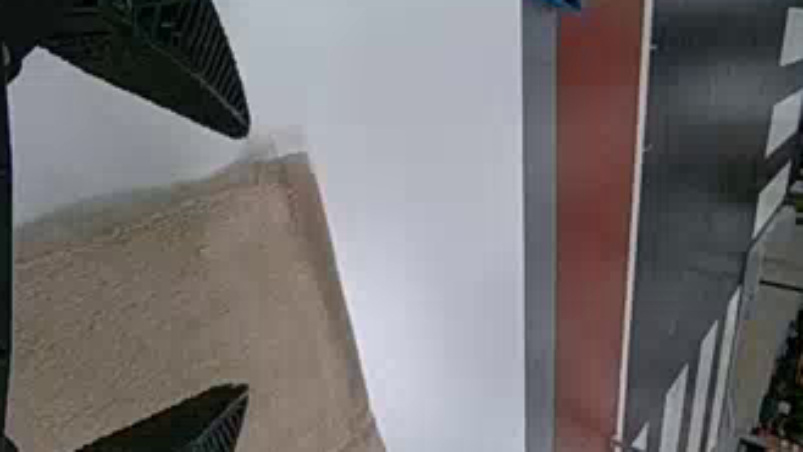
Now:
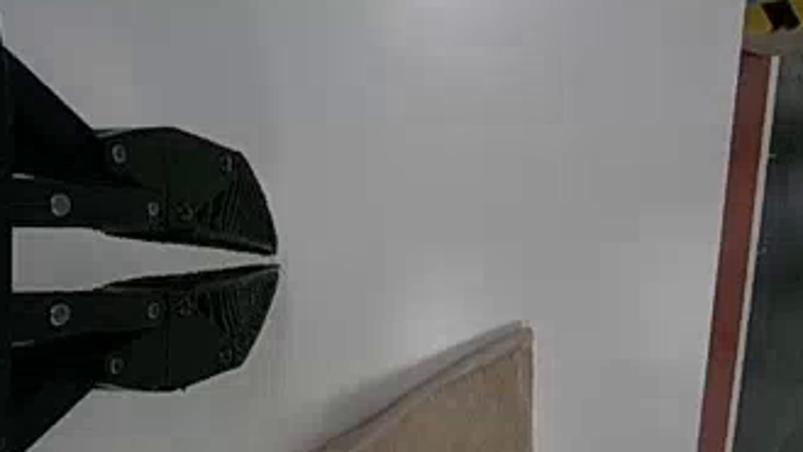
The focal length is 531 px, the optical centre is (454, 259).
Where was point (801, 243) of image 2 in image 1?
[685, 137]
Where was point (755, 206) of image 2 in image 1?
[638, 102]
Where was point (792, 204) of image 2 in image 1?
[674, 98]
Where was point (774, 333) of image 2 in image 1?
[663, 228]
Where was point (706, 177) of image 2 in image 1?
[484, 30]
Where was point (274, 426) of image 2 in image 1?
out of view
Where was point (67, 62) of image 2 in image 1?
out of view
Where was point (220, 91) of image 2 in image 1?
out of view
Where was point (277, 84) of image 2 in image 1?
out of view
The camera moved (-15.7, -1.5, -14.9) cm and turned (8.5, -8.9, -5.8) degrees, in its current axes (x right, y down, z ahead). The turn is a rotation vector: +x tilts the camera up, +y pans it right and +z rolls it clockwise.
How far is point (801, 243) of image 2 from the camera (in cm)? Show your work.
Match in image 1: (685, 137)
Lens distortion: small
Without the rotation = (685, 137) rotated by (-8.5, 8.9, 5.8) degrees = (793, 241)
Shift in x = 793 - 801 = -8 px, too small to triangulate
Depth by eye: about 336.3 cm
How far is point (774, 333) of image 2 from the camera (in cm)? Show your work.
Match in image 1: (663, 228)
Lens distortion: small
Without the rotation = (663, 228) rotated by (-8.5, 8.9, 5.8) degrees = (765, 335)
Shift in x = 765 - 774 = -9 px, too small to triangulate
Depth by eye: about 328.7 cm
